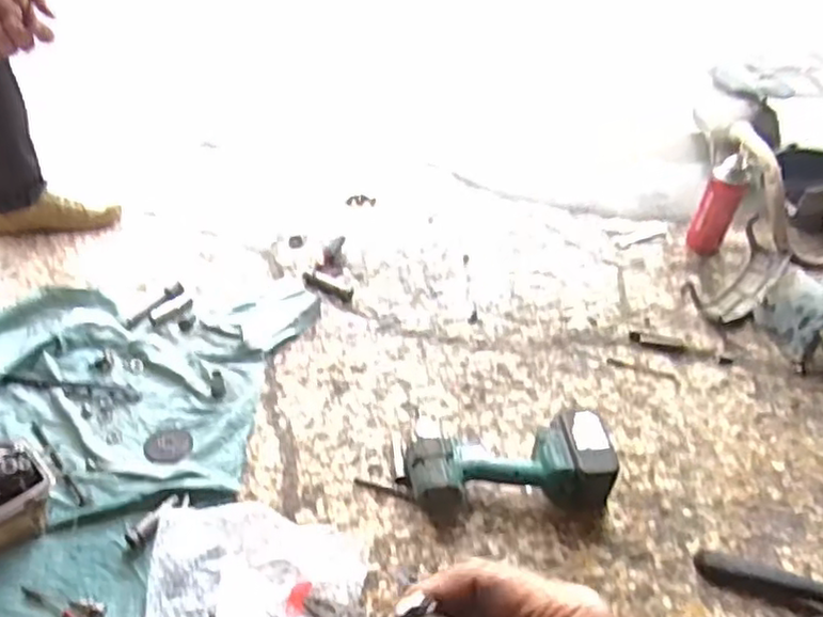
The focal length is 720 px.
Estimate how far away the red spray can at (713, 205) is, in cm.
124.7
